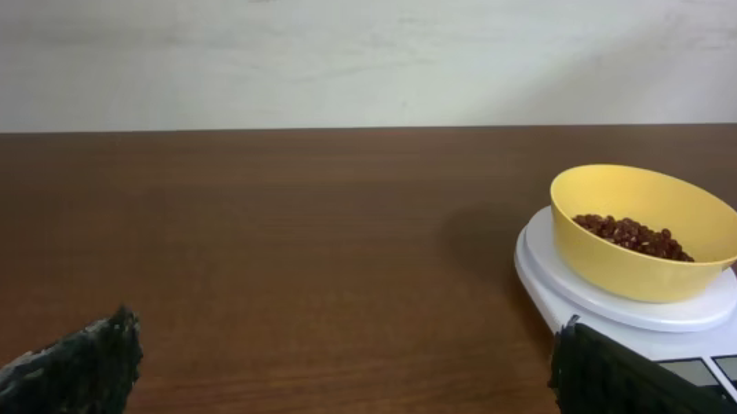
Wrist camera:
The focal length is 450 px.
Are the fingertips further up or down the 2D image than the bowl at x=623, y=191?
down

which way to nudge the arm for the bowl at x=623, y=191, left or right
right

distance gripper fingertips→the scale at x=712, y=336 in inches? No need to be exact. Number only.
12

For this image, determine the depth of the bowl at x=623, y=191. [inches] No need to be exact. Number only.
14

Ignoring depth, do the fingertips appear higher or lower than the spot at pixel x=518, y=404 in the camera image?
higher

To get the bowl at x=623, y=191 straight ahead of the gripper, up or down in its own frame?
down

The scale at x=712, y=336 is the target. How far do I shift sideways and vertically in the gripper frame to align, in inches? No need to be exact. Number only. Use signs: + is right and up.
9, -6

